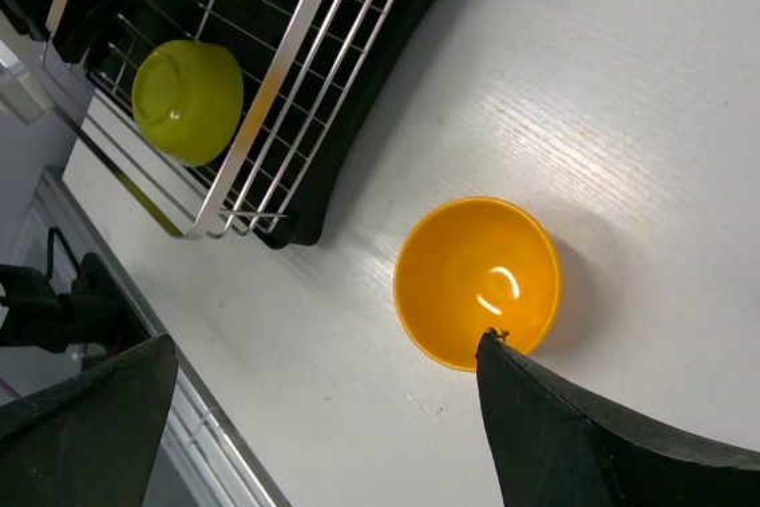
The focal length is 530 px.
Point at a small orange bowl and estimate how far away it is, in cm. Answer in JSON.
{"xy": [479, 266], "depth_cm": 37.0}
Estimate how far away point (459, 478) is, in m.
0.395
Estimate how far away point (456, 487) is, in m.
0.395
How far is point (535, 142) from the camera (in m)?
0.367
